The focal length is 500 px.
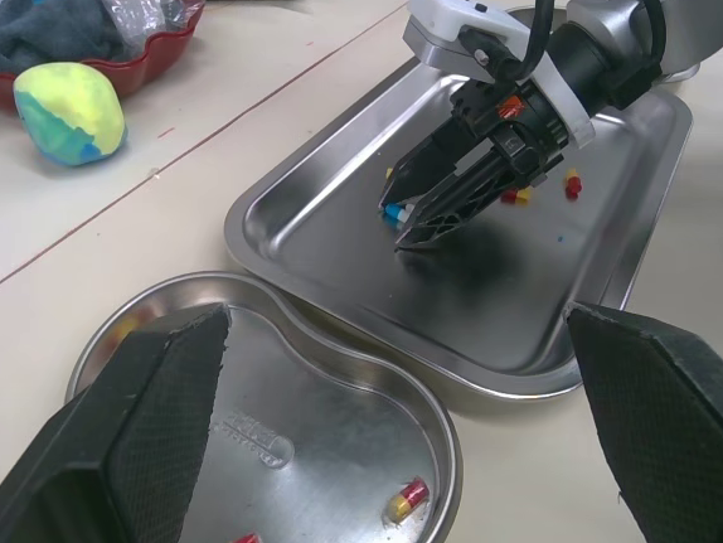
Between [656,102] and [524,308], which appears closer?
[524,308]

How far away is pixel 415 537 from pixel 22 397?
0.612ft

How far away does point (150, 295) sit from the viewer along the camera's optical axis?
247 millimetres

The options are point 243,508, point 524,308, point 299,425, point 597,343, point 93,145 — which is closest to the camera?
point 597,343

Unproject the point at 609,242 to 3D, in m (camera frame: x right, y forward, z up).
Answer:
(0.137, 0.273, 0.016)

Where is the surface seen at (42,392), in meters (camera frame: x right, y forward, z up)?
(-0.148, 0.225, -0.056)

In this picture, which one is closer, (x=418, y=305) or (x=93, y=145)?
(x=418, y=305)

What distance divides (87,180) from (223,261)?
0.138 m

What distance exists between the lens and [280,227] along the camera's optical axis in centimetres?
29.9

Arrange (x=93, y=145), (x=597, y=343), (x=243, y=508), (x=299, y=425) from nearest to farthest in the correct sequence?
(x=597, y=343), (x=243, y=508), (x=299, y=425), (x=93, y=145)

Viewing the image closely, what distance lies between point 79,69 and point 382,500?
1.051ft

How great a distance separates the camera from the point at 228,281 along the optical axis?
0.835 feet

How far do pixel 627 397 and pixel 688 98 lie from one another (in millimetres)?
404

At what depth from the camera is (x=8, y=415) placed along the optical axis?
21.8cm

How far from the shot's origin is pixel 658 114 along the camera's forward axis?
35.6 centimetres

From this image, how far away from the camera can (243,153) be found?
355 millimetres

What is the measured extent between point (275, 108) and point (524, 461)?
1.038 feet

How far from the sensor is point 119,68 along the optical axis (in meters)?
0.366

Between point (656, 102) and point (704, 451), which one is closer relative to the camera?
point (704, 451)

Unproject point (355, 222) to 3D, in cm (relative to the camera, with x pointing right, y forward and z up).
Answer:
(-0.3, 30.7, 3.0)

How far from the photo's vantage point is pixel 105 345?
232 millimetres

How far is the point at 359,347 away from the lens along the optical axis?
0.779 ft

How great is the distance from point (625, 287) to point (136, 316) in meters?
0.239
